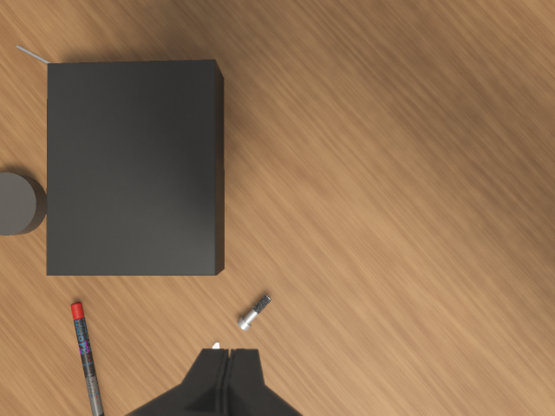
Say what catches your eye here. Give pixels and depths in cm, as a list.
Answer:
- cap [10, 204]: 29.8 cm
- box [135, 168]: 27.3 cm
- bolt [253, 313]: 30.0 cm
- pen [87, 359]: 30.2 cm

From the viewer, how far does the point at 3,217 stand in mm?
298

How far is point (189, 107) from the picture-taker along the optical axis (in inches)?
10.74

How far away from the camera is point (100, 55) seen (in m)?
0.314

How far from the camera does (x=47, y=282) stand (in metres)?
0.311

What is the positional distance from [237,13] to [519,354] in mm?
298

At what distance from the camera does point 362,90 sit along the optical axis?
31.0 cm

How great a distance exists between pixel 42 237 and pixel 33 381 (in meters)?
0.101

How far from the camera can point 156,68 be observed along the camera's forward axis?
274 mm

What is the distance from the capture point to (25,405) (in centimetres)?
31.0

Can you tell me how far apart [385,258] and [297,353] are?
8.7cm

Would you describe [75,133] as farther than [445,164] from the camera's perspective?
No

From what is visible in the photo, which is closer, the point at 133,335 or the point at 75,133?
the point at 75,133

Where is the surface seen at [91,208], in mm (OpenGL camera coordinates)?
(-114, 0, -273)

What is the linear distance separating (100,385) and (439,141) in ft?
0.937

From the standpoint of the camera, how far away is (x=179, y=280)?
309mm

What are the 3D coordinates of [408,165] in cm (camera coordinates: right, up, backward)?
(8.8, 2.8, -30.8)
